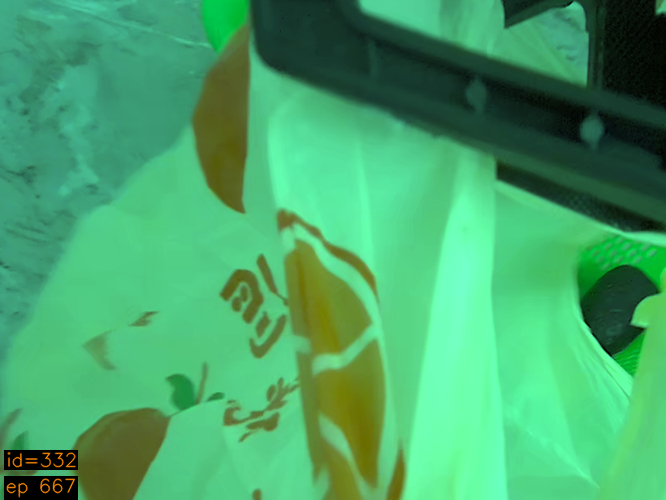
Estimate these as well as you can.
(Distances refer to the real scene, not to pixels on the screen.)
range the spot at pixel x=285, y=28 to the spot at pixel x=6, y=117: 37.2 cm
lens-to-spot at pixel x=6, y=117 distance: 40.0 cm
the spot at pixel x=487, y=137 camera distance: 7.2 cm
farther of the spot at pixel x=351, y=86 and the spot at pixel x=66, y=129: The spot at pixel x=66, y=129
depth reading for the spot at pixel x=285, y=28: 8.2 cm
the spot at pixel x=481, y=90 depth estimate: 7.4 cm
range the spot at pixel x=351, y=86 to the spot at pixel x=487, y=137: 2.0 cm
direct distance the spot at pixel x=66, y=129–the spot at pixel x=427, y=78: 37.6 cm
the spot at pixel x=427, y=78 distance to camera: 7.7 cm
